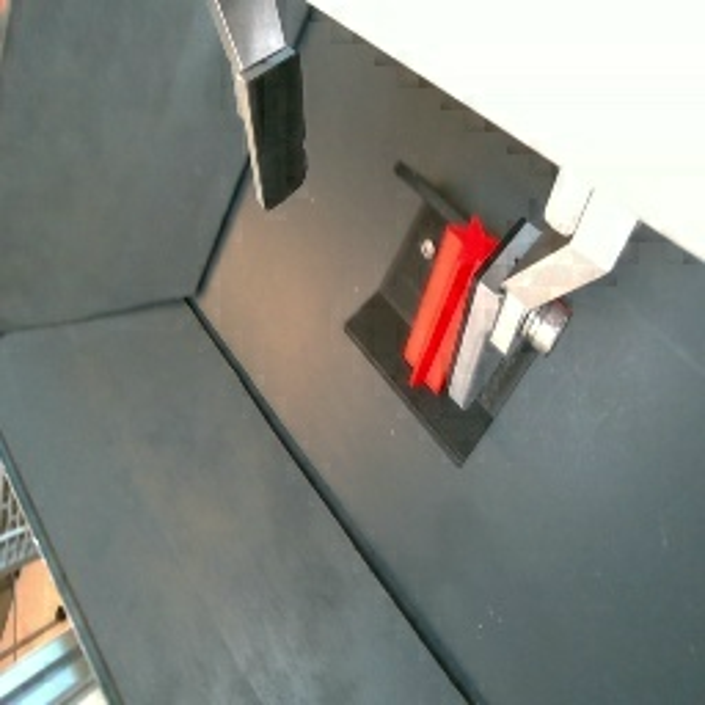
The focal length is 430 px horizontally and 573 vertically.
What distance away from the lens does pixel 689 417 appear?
10.48 inches

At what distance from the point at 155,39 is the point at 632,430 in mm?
436

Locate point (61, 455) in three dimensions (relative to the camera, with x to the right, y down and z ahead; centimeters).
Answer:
(-27.0, 7.4, 40.6)

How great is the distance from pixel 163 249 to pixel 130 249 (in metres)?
0.033

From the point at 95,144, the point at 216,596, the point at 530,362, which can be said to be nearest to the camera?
the point at 530,362

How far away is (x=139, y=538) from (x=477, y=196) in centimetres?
35.9

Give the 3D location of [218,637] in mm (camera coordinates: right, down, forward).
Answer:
(-104, 178, 354)

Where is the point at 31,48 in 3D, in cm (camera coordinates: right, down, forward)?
(-26.2, -19.1, 35.7)

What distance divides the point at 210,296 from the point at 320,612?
0.264m

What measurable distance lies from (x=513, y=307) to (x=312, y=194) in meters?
0.310

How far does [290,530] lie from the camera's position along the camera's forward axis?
15.19 inches

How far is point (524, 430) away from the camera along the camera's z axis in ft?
1.034

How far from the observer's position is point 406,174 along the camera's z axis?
27.5cm

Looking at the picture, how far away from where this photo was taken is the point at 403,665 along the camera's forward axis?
34.8 cm

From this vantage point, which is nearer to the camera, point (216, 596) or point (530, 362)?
point (530, 362)

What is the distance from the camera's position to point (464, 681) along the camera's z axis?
0.351 m

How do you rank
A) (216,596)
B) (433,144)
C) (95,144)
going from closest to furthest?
(433,144)
(216,596)
(95,144)

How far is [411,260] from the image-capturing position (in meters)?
0.341

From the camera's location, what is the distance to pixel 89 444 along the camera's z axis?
0.411m

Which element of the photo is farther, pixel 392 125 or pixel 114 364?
pixel 114 364

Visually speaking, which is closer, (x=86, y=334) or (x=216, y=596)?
(x=216, y=596)

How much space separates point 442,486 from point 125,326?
35.0cm

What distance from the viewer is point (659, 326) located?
271 millimetres
